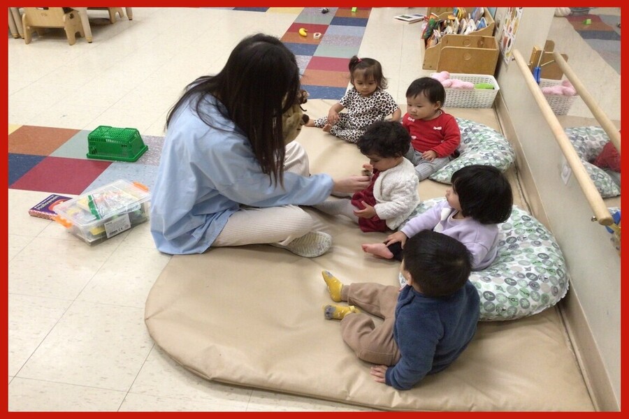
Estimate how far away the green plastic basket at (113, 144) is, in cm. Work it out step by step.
Endpoints: (87, 141), (147, 146)
Physical span ≈ 31.2 cm
Span in pixels = √((147 - 87)² + (146 - 141)²) = 60 px
Focal length ≈ 480 px
Depth = focal length · physical span / span in pixels = 480 · 31.2 / 60 = 249.6 cm
